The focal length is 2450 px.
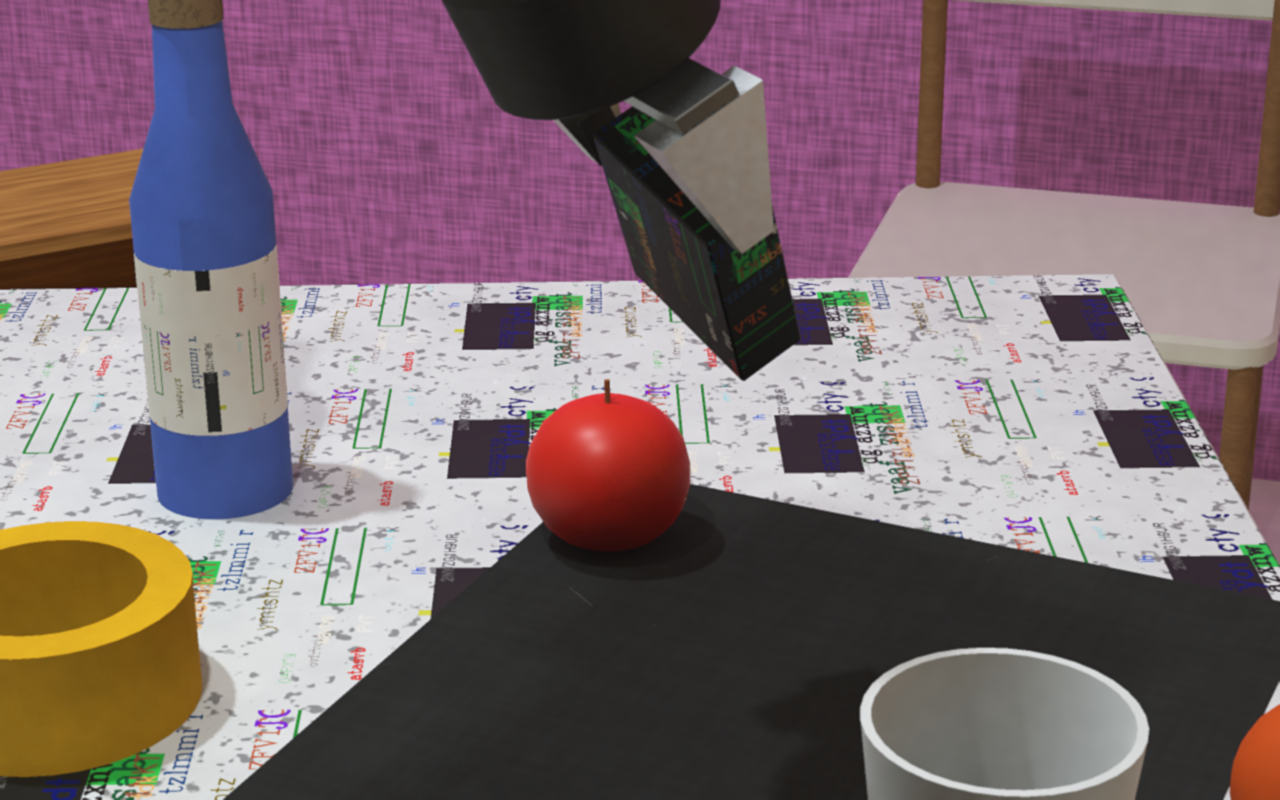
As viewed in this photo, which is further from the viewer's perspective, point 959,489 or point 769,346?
point 959,489

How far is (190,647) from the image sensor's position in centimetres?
90.7

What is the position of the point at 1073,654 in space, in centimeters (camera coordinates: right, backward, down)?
(16.8, -94.9, 9.9)

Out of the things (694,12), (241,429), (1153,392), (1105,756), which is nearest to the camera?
(1105,756)

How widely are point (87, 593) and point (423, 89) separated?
2.381 metres

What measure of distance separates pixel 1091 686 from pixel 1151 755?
0.179 metres

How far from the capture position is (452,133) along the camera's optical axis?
10.795 feet

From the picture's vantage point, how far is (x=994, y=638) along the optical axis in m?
0.961

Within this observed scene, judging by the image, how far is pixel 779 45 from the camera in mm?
3114

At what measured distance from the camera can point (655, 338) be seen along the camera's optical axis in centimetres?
125.1

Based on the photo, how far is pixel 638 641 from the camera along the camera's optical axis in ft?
3.153

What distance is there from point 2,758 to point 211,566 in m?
0.169

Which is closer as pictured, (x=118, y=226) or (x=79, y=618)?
(x=79, y=618)

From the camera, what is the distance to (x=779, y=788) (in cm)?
86.3

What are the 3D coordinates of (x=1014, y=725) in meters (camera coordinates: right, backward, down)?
(0.112, -0.734, 0.098)

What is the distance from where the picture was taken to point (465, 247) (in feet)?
10.996

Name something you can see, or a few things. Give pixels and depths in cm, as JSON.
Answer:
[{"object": "box", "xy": [697, 257], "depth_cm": 80.2}]

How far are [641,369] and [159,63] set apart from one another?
315mm
